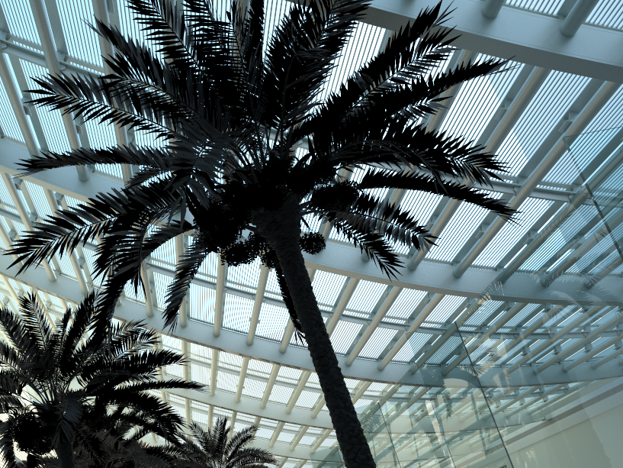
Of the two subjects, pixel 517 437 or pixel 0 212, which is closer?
pixel 517 437

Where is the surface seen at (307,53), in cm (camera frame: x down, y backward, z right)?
(-130, -515, -3)

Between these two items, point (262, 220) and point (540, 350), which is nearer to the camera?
point (540, 350)

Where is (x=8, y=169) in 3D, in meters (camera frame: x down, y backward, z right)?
(-1.22, -13.19, -5.87)

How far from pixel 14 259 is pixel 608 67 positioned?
606 inches

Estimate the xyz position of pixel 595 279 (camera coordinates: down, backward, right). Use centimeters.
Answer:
(29, -427, 181)

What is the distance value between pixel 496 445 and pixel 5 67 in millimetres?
9598

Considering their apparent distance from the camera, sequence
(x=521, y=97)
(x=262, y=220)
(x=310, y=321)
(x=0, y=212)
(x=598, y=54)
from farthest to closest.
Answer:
(x=0, y=212) > (x=521, y=97) > (x=598, y=54) > (x=262, y=220) > (x=310, y=321)

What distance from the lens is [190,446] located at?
22890mm

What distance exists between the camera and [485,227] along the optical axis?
12.4m

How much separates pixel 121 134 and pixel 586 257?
9007mm

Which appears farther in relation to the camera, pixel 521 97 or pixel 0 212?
pixel 0 212

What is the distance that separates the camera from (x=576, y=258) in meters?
4.42

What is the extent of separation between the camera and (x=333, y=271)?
43.7 ft

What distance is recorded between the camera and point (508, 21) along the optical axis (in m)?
8.21

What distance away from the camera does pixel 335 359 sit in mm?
6389

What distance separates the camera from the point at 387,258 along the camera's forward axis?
883cm

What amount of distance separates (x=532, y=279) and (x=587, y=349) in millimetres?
696

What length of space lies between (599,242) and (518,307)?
109 cm

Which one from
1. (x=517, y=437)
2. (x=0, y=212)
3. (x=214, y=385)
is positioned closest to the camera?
(x=517, y=437)

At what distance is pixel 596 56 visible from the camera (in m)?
8.18

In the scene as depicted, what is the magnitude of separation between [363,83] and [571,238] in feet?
9.44

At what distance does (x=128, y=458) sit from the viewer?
16330 millimetres
